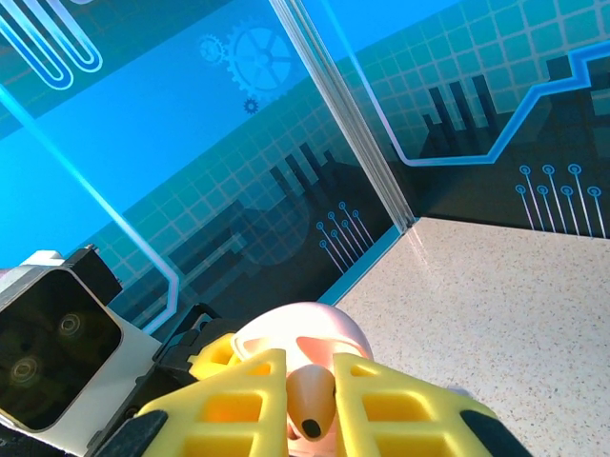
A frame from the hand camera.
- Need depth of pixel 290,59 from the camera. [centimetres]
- 76.1 cm
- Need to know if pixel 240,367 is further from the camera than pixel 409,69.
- no
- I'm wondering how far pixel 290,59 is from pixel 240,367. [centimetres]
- 78.1 cm
